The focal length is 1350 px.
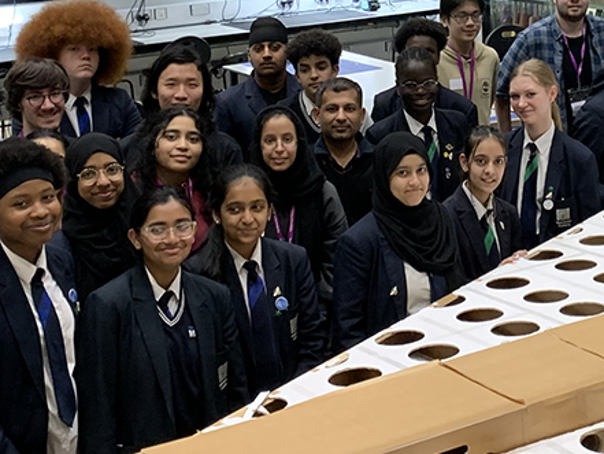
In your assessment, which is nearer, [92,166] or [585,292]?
[585,292]

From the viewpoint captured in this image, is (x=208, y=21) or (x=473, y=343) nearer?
(x=473, y=343)

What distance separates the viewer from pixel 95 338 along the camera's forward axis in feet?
10.1

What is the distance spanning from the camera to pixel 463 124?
4623 mm

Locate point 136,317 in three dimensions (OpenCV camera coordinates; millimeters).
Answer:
(-364, 201, 3089)

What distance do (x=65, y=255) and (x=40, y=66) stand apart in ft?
3.99

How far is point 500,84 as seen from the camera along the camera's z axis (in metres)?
5.40

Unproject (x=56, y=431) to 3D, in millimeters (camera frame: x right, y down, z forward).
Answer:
(-548, 461, 3172)

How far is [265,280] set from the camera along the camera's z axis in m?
3.41

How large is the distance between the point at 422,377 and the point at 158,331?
1059mm

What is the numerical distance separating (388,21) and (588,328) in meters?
9.05

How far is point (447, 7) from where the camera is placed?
5.51 m

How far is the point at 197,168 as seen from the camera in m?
3.87

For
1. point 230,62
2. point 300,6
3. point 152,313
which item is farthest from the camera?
point 300,6

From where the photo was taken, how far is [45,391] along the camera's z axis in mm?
3134

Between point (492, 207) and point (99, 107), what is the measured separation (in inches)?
69.7

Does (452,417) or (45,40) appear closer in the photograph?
(452,417)

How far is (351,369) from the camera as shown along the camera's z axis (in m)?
2.40

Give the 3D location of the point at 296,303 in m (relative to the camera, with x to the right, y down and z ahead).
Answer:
(-0.01, 0.19, 3.47)

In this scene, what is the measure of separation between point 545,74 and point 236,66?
5.28 meters

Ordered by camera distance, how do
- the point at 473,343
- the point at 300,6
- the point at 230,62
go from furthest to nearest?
the point at 300,6 > the point at 230,62 > the point at 473,343

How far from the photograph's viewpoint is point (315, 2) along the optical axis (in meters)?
11.9

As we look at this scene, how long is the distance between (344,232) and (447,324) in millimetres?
1165
